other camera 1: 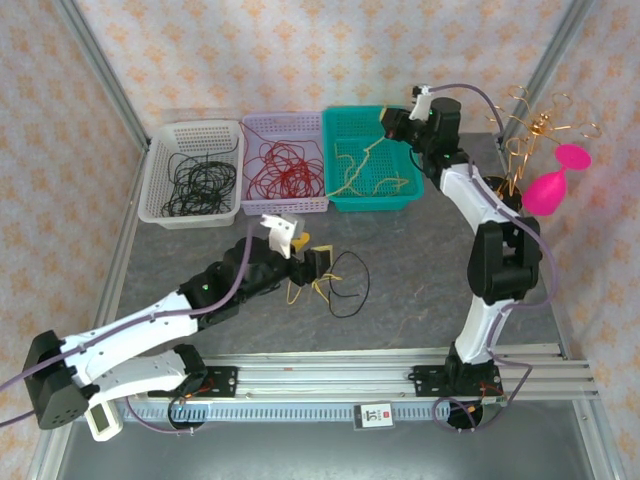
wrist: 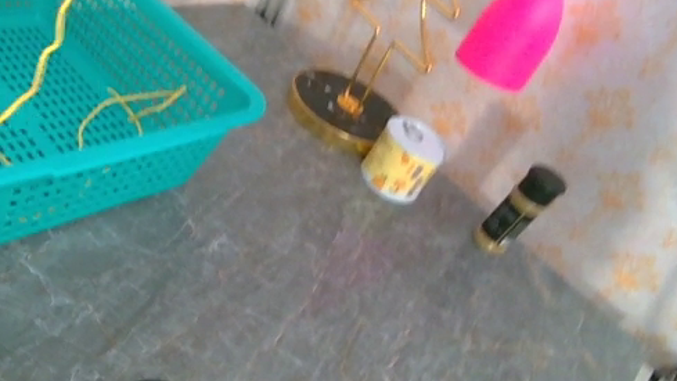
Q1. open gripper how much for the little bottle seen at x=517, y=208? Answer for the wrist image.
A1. about 35 mm

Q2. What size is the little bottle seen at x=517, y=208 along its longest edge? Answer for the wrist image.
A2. about 110 mm

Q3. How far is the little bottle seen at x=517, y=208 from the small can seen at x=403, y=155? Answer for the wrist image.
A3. about 128 mm

